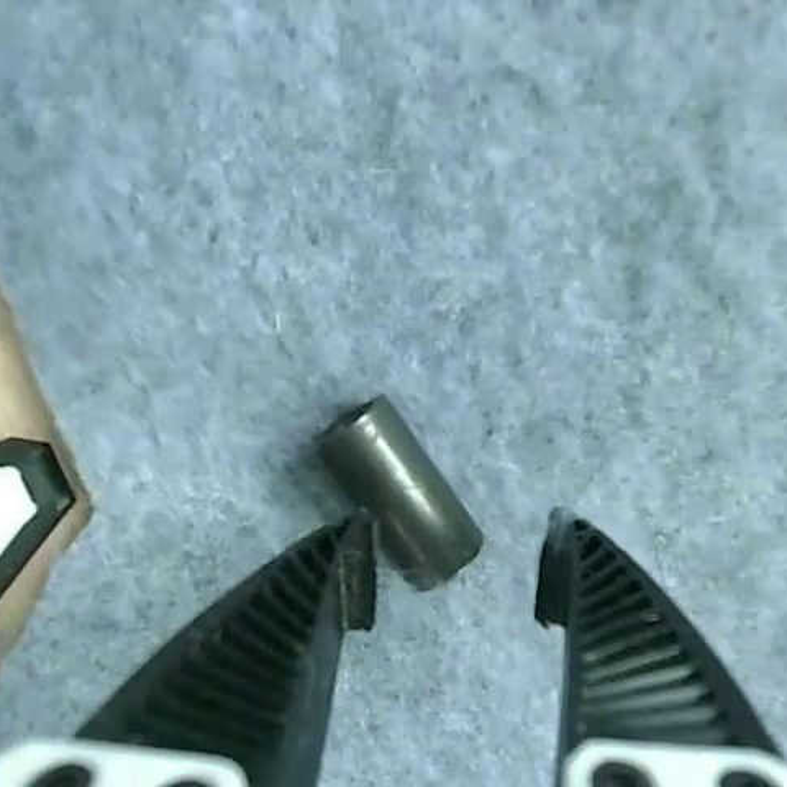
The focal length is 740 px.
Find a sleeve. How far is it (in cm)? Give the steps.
Position in the image: (402, 494)
Opposite edges: (342, 413), (457, 573)
Apparent size = sqrt((457 - 342)^2 + (573 - 413)^2) = 197 px
Physical size ≈ 3.6 cm
Depth = focal length * physical size / apparent size = 740 * 3.6 / 197 = 13.5 cm
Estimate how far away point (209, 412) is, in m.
0.15
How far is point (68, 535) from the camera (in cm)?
15.0
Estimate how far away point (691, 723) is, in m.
0.08
